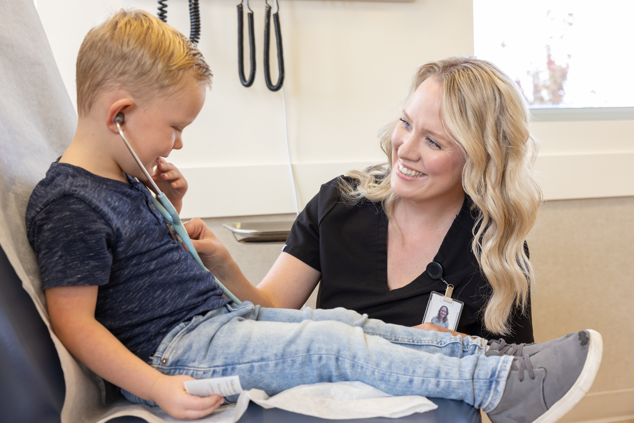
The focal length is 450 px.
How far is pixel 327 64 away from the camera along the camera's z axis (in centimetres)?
162

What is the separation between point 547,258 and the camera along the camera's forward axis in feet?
6.32

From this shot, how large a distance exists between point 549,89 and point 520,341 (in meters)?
1.34

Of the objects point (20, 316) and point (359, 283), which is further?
point (359, 283)

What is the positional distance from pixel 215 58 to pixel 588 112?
1647 mm

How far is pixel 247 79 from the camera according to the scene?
5.17 ft

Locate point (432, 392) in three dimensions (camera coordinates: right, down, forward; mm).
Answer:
(185, 292, 725)

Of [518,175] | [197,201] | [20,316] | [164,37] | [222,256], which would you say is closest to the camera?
[20,316]

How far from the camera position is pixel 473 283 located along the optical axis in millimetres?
1104

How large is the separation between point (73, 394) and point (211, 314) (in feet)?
0.78

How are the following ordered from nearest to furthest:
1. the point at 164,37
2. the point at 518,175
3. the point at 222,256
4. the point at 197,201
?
the point at 164,37, the point at 222,256, the point at 518,175, the point at 197,201

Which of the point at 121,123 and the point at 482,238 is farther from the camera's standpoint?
the point at 482,238

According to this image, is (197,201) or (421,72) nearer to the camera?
(421,72)

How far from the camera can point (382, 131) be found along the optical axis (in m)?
1.34

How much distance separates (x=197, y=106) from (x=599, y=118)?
6.40 feet

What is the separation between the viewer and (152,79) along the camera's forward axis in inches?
28.6

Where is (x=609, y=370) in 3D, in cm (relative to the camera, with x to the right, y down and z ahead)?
(130, 70, 199)

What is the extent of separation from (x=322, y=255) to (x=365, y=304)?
175 mm

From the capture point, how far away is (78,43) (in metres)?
1.46

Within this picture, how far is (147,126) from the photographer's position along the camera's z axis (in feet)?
2.41

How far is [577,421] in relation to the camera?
1951 millimetres

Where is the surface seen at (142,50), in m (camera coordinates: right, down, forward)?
(-0.28, -0.26, 0.73)

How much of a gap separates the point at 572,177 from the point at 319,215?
1244mm
